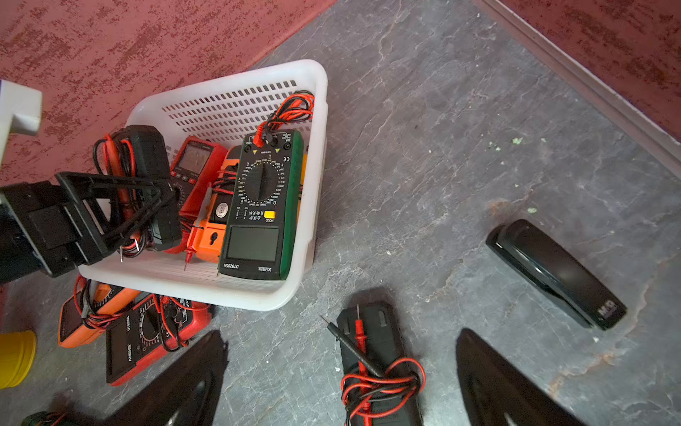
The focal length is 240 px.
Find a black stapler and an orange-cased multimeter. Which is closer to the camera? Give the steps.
Black stapler: pixel (557, 272), depth ≈ 20.3 cm
Orange-cased multimeter: pixel (73, 333), depth ≈ 37.7 cm
Compare the depths: 20.3 < 37.7
Answer: black stapler
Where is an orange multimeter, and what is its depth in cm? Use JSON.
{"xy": [200, 236], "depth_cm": 32.9}
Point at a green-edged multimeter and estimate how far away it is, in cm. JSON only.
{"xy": [261, 206], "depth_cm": 27.7}
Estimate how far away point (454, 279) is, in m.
0.27
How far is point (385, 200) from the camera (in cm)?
31.6
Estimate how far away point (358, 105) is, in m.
0.37
